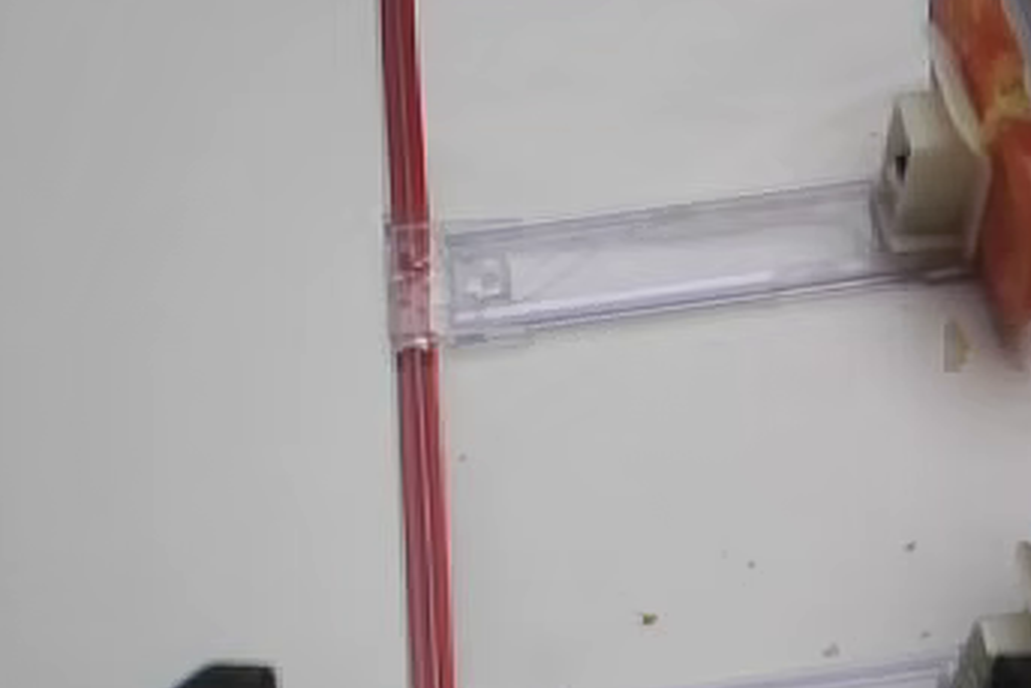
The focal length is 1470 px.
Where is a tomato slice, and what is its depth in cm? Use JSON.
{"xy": [1029, 205], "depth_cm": 33.4}
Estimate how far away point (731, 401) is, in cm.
37.4
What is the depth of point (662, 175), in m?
0.41
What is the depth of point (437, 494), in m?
0.37
